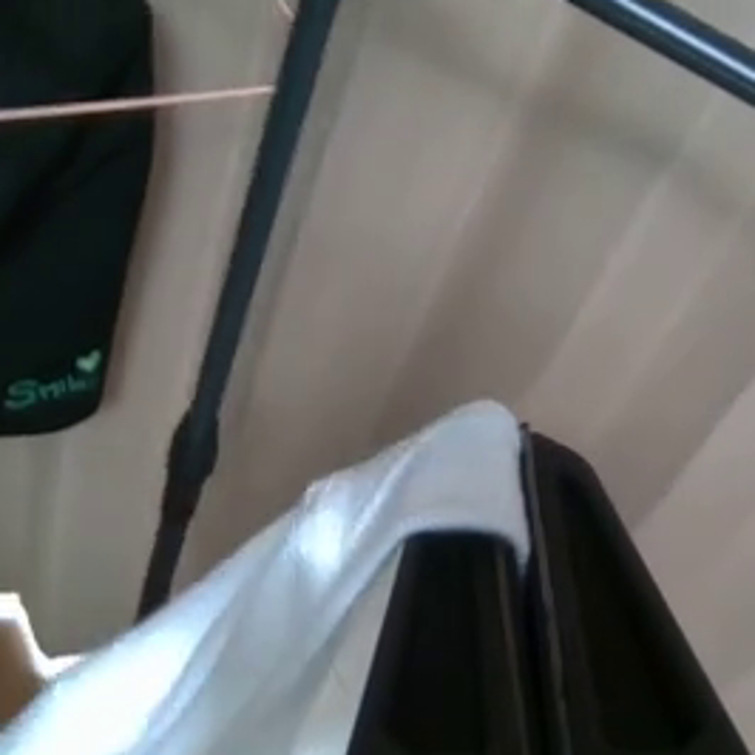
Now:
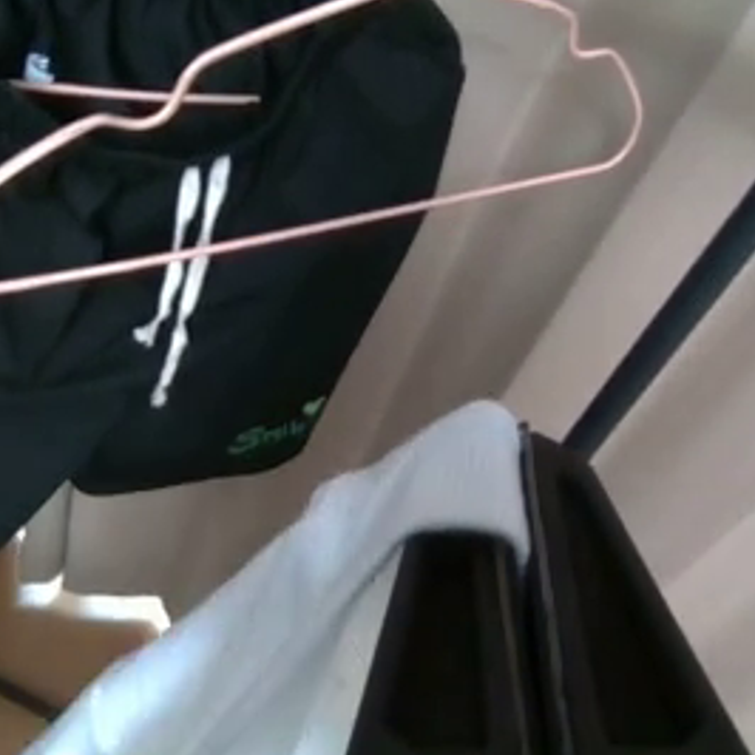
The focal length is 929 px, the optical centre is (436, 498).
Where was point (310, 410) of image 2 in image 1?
[87, 365]
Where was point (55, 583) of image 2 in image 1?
out of view
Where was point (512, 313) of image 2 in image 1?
[274, 265]
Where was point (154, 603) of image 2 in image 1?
[13, 600]
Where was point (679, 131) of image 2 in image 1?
[376, 67]
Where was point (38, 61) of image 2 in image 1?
out of view
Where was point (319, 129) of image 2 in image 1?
out of view
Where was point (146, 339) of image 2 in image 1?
out of view
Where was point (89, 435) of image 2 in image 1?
out of view
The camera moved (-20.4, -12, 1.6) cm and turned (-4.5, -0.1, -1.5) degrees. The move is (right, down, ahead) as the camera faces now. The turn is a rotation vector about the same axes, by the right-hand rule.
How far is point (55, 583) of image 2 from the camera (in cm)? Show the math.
Match in image 1: out of view, so can't triangulate
Estimated depth ≈ 131.1 cm
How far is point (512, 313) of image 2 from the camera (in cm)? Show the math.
Match in image 1: (274, 265)
Lens distortion: small
Without the rotation = (274, 265) rotated by (4.5, 0.1, 1.5) degrees = (279, 182)
Shift in x = 279 - 512 = -233 px
Pixels from centre = 279 - 436 = -157 px
Depth = (focal length × move right - pixels from centre × move ahead) / shift = (929 × (-20.4) - (-157) × 1.6) / (-233) = (-18951.6 - (-251.2)) / (-233) = -18700.4 / (-233) = 80.3 cm
